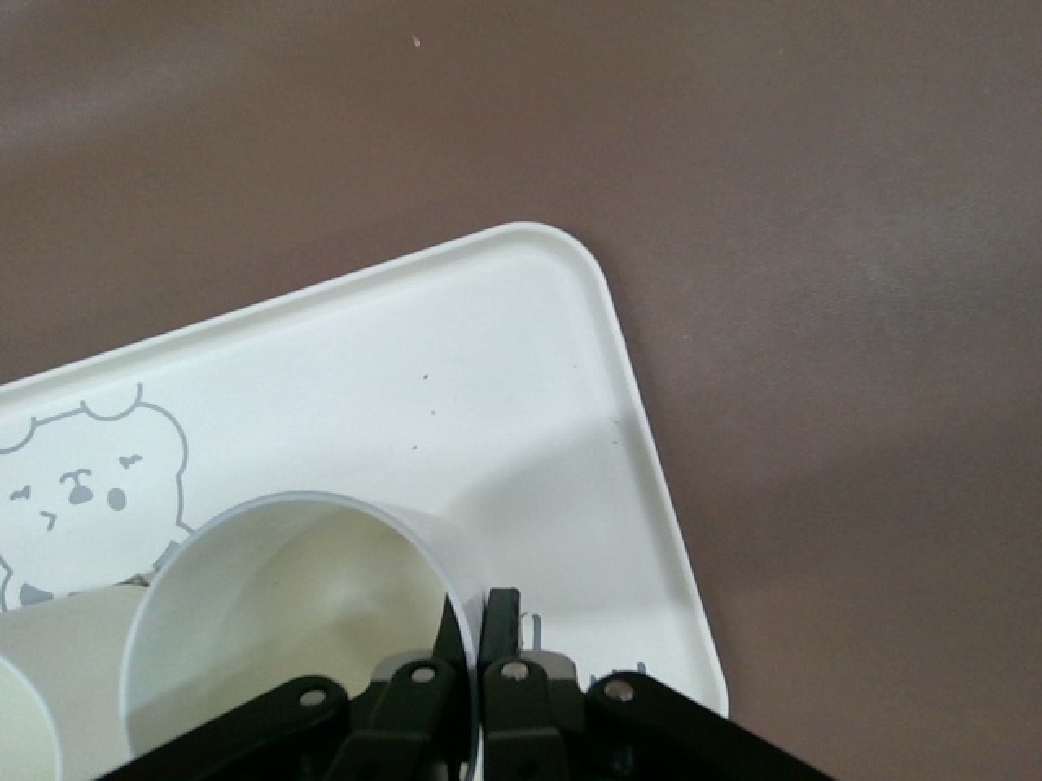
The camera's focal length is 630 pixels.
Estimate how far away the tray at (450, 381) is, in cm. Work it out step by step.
Actual size ≈ 26.7 cm
Edge pixels: (25, 379), (661, 473)
Size in the image = √((661 - 25)² + (473 - 379)²) = 643 px
Depth = focal length × actual size / size in the image = 630 × 26.7 / 643 = 26.2 cm
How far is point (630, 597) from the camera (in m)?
0.245
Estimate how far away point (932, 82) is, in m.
0.243
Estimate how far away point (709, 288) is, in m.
0.249
